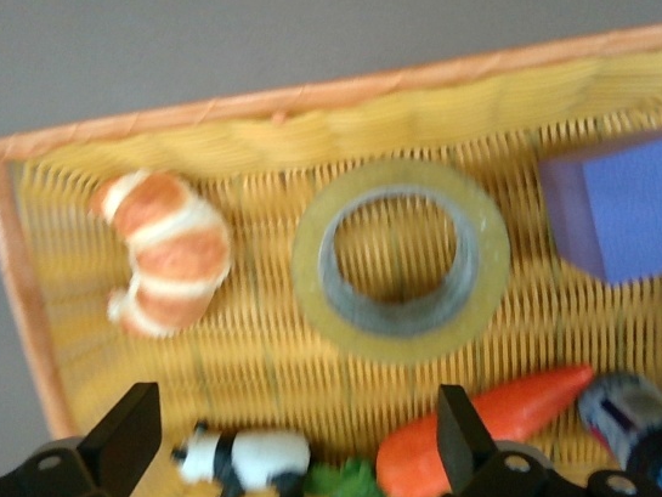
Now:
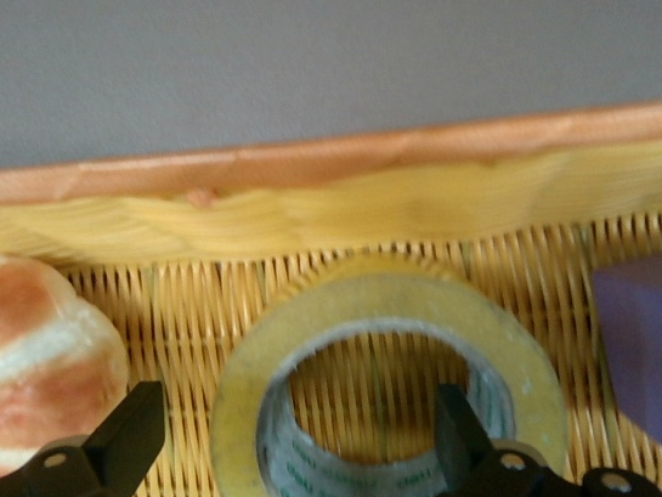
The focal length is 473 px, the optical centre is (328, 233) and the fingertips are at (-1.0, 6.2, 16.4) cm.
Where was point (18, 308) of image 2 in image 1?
[167, 197]
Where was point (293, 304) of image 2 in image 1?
[337, 184]
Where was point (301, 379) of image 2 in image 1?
[343, 243]
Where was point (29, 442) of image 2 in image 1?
[182, 276]
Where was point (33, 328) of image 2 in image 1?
[177, 209]
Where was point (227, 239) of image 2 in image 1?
[291, 151]
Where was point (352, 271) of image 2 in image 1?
[374, 165]
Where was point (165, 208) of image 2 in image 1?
[257, 127]
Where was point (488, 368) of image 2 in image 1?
[460, 213]
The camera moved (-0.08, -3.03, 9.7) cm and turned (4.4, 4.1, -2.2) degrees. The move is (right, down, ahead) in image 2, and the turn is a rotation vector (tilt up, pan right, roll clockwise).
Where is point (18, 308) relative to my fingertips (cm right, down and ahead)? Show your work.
In image 1: (167, 197)
Lens distortion: small
Without the rotation = (167, 197) rotated by (-4.4, -4.1, 2.2) degrees = (130, 226)
Disparity in x = 130 - 18 = 112 px
Pixels from centre = 130 - 328 = -198 px
Depth = (focal length · move right - pixels from centre · move ahead) / disparity = (473 · (-0.08) - (-198) · 9.7) / 112 = (-37.84 - (-1920.6)) / 112 = 1882.76 / 112 = 16.8 cm
Right of the camera = (x - centre x) · depth / focal length = (18 - 328) · 16.8 / 473 = -11.0 cm
Down from the camera = (y - centre y) · depth / focal length = (308 - 233) · 16.8 / 473 = 2.7 cm
Offset = (right, down, depth) - fingertips = (-11.0, 2.7, 16.8) - (-1.0, 6.2, 16.4) = (-10.0, -3.5, 0.4) cm
Between the fingers? no
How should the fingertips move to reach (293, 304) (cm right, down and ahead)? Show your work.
In image 1: (337, 184)
Lens distortion: small
Without the rotation = (337, 184) rotated by (-4.4, -4.1, 2.2) degrees = (304, 220)
Disparity in y = 220 - 304 = -84 px
Pixels from centre = 220 - 233 = -13 px
Depth = (focal length · move down - pixels from centre · move ahead) / disparity = (473 · (-3.03) - (-13) · 9.7) / (-84) = (-1433.19 - (-126.1)) / (-84) = -1307.09 / (-84) = 15.6 cm
Right of the camera = (x - centre x) · depth / focal length = (293 - 328) · 15.6 / 473 = -1.2 cm
Down from the camera = (y - centre y) · depth / focal length = (304 - 233) · 15.6 / 473 = 2.3 cm
Offset = (right, down, depth) - fingertips = (-1.2, 2.3, 15.6) - (-1.0, 6.2, 16.4) = (-0.2, -3.9, -0.8) cm
Between the fingers? no
